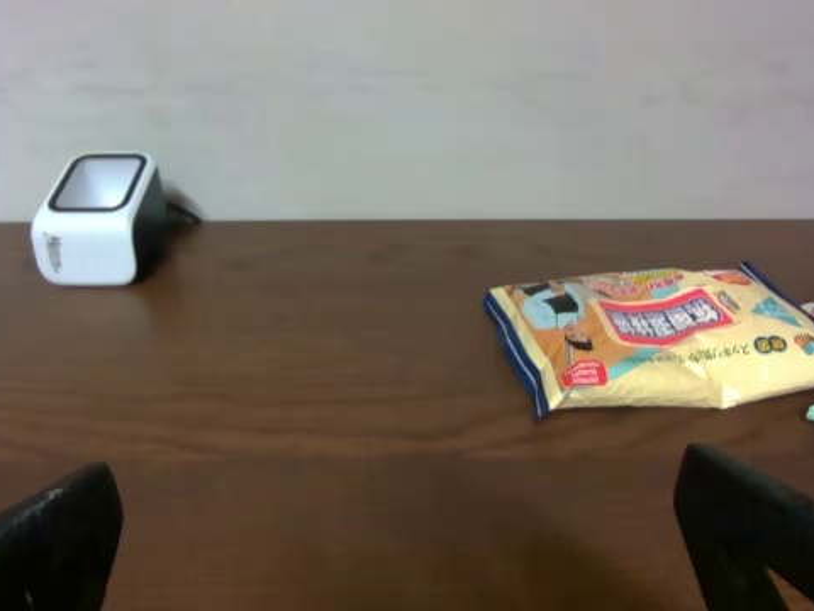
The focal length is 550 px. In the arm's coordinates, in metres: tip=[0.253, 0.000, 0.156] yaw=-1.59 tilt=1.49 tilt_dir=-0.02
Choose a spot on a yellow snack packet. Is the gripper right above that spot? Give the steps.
Yellow snack packet: at (684, 338)
Going straight down, the gripper lands: below the image
Error right in the image ≈ 0.197 m
Error up in the image ≈ 0.242 m
Image right, in the arm's axes = (cos(yaw), sin(yaw)) = (cos(-1.59), sin(-1.59)) = (-0.019, -1.000)
Image up, in the arm's axes = (-sin(yaw), cos(yaw)) = (1.000, -0.019)
Move = error right × image right + error up × image up = 0.197 × (-0.019, -1.000) + 0.242 × (1.000, -0.019) = (0.238, -0.202) m
Goal = tip + move = (0.253, 0.000) + (0.238, -0.202) = (0.491, -0.202) m
Length of the move = √(0.238² + (-0.202)²) = 0.312 m
Lined up (within 0.02 m)? 0.312 ≥ 0.02, so no
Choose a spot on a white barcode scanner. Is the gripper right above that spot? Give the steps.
White barcode scanner: at (100, 219)
Going straight down, the gripper lands: below the image
Error right in the image ≈ -0.239 m
Error up in the image ≈ 0.364 m
Image right, in the arm's axes = (cos(yaw), sin(yaw)) = (cos(-1.59), sin(-1.59)) = (-0.019, -1.000)
Image up, in the arm's axes = (-sin(yaw), cos(yaw)) = (1.000, -0.019)
Move = error right × image right + error up × image up = -0.239 × (-0.019, -1.000) + 0.364 × (1.000, -0.019) = (0.369, 0.232) m
Goal = tip + move = (0.253, 0.000) + (0.369, 0.232) = (0.622, 0.232) m
Length of the move = √(0.369² + 0.232²) = 0.436 m
Lined up (within 0.02 m)? 0.436 ≥ 0.02, so no
